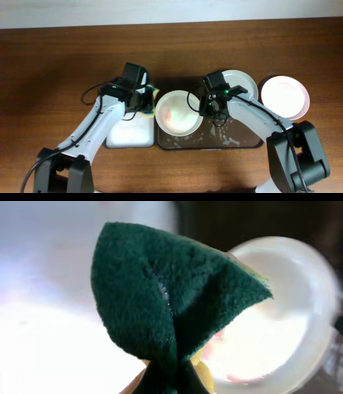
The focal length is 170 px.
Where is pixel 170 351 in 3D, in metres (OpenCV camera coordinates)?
(-0.001, 0.023, 0.076)

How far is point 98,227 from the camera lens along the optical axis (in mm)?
148

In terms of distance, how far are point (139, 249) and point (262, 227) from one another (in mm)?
171

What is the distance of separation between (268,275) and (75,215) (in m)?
0.207

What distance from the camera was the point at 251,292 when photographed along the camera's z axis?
0.266 ft

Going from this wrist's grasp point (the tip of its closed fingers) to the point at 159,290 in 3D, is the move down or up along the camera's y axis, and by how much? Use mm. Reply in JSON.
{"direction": "up", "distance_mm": 37}

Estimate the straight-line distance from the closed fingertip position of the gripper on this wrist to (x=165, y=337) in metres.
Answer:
0.023

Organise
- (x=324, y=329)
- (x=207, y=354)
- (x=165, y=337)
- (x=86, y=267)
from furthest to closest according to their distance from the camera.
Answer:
(x=324, y=329) > (x=207, y=354) > (x=86, y=267) > (x=165, y=337)

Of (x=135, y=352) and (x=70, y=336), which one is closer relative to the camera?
(x=135, y=352)

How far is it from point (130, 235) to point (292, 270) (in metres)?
0.210

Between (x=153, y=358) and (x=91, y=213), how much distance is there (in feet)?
0.435

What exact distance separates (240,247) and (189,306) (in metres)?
0.138

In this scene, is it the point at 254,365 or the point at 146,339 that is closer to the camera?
the point at 146,339

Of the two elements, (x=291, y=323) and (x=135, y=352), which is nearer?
(x=135, y=352)

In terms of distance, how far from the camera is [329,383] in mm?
254

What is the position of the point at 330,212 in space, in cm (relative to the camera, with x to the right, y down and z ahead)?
(19.5, -10.4, 21.2)

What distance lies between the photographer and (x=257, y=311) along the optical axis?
20.7cm

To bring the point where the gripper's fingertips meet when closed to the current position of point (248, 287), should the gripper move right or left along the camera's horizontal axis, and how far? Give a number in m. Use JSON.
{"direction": "right", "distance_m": 0.037}

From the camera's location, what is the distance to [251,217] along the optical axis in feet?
0.621

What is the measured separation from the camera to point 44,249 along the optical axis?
0.461 ft

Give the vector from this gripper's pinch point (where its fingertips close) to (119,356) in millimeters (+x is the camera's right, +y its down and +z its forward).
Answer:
(-51, 24, 77)

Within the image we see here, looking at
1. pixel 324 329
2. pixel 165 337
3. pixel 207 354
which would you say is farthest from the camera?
pixel 324 329

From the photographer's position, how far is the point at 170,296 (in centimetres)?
8.6

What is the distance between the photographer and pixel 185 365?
0.240 ft

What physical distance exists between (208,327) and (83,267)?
4.85 inches

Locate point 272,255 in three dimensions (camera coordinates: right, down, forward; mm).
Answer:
(118, -49, 201)

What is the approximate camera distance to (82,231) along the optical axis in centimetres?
14.5
